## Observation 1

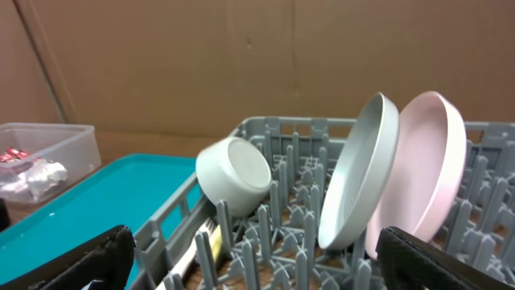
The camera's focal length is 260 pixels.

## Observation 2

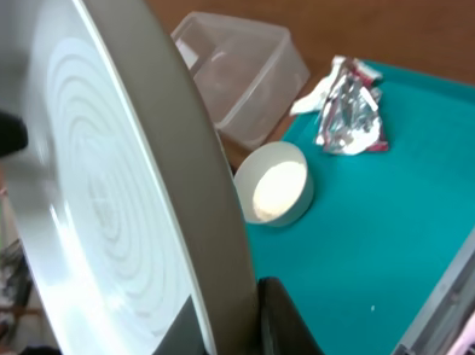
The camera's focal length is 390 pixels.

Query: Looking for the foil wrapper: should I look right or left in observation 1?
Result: Left.
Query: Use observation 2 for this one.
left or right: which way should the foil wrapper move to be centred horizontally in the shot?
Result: Left.
